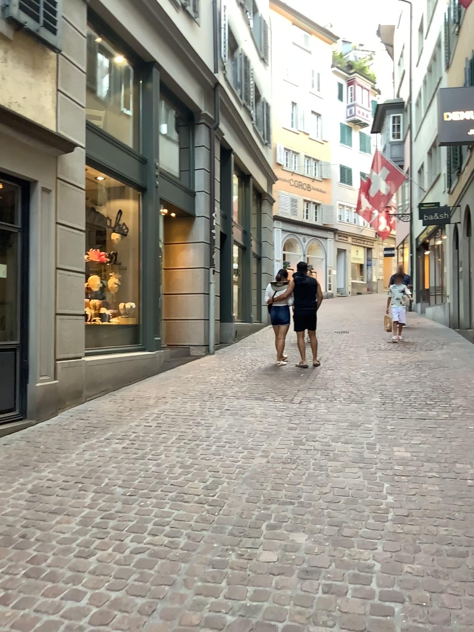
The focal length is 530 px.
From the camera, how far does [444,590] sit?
2230mm

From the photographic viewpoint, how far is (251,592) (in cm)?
224

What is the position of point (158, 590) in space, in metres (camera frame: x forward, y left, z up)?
(2.28, 0.34, -1.22)

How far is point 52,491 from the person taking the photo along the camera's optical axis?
3.36 metres

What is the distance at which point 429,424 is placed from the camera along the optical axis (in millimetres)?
4656

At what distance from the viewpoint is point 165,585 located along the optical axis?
2.32 m

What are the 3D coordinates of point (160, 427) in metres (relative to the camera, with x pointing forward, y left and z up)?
(4.75, 0.68, -1.07)

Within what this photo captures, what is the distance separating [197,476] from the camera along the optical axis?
11.8 ft

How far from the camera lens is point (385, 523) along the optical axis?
111 inches

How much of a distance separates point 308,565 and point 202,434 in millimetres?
2204

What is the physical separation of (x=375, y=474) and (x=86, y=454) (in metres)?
2.14

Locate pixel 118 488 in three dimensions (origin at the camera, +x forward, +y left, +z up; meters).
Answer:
(3.38, 0.76, -1.16)

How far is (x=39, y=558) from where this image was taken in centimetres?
255

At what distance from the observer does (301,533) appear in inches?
108
